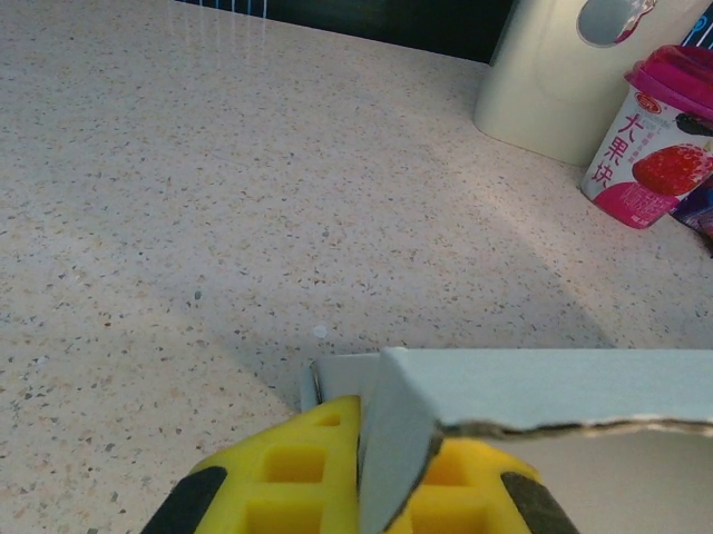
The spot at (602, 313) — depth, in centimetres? 26.8
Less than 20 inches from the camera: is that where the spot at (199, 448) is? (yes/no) Yes.
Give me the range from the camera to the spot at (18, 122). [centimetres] 27.9
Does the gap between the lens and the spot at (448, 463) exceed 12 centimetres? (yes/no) No.
